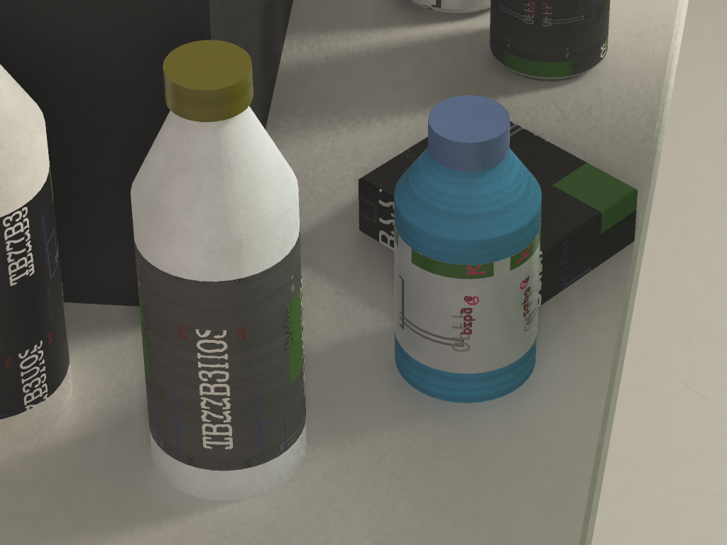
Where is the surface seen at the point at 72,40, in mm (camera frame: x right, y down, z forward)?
(-109, -87, 1013)

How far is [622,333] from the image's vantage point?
3.536ft

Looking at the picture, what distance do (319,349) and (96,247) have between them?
0.318 ft

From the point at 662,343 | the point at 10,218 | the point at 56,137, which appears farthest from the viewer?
the point at 662,343

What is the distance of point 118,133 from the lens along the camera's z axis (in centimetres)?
103.8

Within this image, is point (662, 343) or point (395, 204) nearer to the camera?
point (395, 204)

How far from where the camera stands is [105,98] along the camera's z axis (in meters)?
1.029

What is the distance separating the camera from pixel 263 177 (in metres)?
0.930

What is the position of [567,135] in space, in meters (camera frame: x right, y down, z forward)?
(0.088, -0.060, 1.180)

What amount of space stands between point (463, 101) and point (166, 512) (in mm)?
186

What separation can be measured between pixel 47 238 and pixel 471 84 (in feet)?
0.930

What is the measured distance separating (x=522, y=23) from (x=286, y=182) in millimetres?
279

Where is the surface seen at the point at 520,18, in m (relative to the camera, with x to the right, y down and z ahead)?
(0.068, -0.111, 1.191)

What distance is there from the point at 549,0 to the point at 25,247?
1.003 feet

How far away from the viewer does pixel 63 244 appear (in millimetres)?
1075

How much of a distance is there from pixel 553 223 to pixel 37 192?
22.3 cm

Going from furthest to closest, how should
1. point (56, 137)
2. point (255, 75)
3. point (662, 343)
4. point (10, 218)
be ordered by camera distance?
1. point (662, 343)
2. point (255, 75)
3. point (56, 137)
4. point (10, 218)

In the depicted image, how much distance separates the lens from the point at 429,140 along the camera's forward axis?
0.995 metres

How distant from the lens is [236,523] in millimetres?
994

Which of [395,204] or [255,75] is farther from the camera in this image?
[255,75]

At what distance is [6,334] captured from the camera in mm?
994

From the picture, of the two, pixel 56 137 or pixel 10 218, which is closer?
pixel 10 218

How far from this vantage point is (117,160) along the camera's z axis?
104.7 cm
